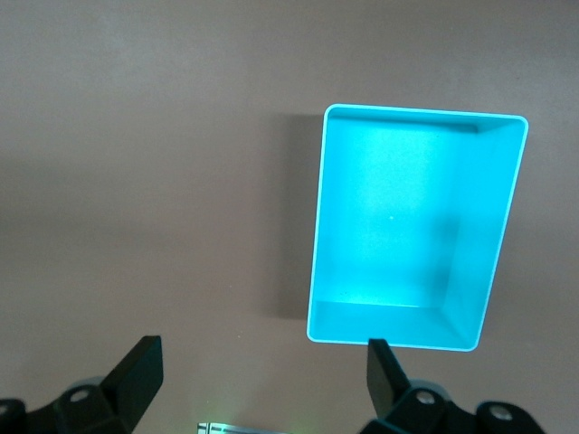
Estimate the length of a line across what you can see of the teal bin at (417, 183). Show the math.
True size ~ 25.3 cm
Opposite edges: (316, 220), (503, 235)
Size in pixels = sqrt((503 - 316)**2 + (235 - 220)**2) = 188 px
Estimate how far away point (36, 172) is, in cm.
54.4
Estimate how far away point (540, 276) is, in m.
0.56
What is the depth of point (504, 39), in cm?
47.6
